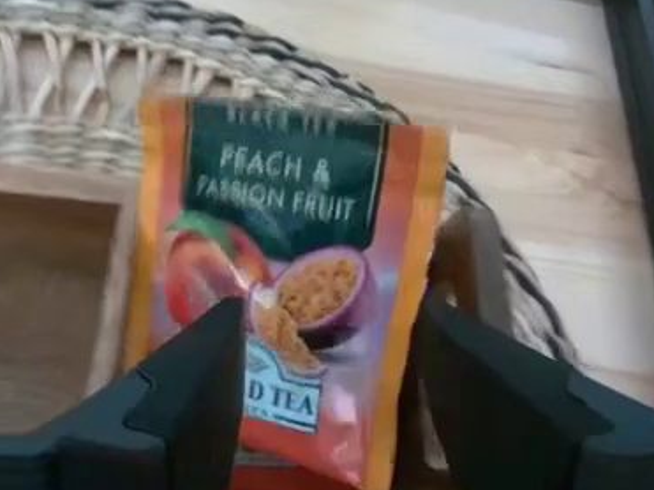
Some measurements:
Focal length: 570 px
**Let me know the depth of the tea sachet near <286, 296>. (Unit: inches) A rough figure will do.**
Roughly 5in.

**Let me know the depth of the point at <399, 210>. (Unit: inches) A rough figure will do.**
Roughly 5in.

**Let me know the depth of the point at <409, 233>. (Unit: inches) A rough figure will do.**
Roughly 5in.

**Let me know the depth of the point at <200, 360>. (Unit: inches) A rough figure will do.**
Roughly 3in.

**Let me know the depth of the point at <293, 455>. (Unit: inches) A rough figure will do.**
Roughly 5in.

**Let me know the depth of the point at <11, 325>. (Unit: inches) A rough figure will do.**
Roughly 6in.

